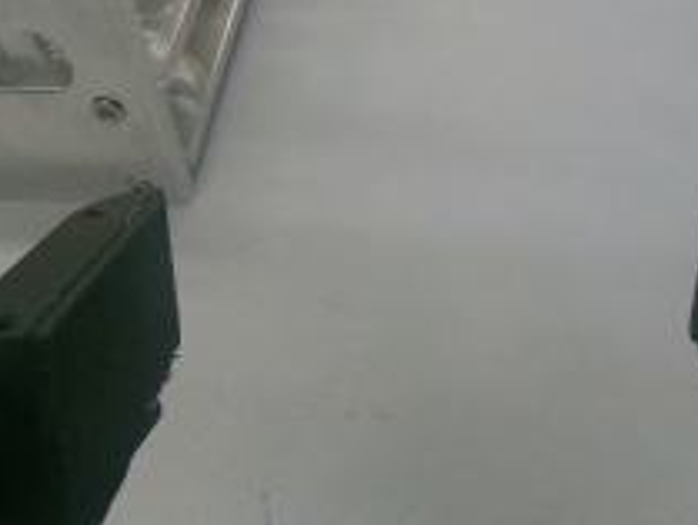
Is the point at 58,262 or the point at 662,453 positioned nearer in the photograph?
the point at 58,262

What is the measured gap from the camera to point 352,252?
0.21 metres

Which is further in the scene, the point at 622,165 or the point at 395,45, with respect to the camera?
the point at 395,45

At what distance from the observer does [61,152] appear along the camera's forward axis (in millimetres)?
209

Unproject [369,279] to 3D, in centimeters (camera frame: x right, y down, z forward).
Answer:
(0.6, 0.4, 20.1)

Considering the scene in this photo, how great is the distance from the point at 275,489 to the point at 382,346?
4.4 cm

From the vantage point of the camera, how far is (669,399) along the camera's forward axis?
173mm

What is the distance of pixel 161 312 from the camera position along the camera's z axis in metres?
0.10

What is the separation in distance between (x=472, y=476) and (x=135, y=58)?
0.13 metres

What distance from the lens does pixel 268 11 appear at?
28.1cm

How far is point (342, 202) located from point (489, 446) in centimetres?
8.6

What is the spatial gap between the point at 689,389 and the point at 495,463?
0.171 ft

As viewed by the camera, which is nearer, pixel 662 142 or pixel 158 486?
pixel 158 486

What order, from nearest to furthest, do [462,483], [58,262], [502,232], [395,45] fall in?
[58,262], [462,483], [502,232], [395,45]

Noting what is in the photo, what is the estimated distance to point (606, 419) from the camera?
171 mm

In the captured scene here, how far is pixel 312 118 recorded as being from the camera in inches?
9.54

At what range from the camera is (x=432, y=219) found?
0.696ft

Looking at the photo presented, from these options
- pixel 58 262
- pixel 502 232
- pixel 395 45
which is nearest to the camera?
pixel 58 262

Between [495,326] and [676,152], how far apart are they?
0.290ft

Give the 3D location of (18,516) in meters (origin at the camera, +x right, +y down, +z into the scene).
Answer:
(-0.033, 0.026, 0.076)

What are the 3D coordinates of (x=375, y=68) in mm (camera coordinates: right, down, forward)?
(10, -69, 256)

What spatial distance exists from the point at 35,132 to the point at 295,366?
9.8 centimetres

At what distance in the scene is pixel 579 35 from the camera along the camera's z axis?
0.26 metres
